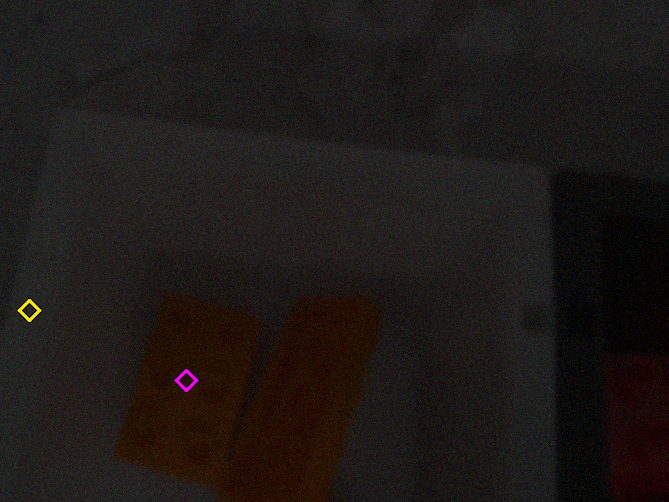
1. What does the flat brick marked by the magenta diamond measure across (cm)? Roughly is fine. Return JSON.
{"result_cm": 3}
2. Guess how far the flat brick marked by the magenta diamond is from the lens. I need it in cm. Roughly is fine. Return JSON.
{"result_cm": 19}
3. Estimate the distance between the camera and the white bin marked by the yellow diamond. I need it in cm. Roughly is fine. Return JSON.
{"result_cm": 14}
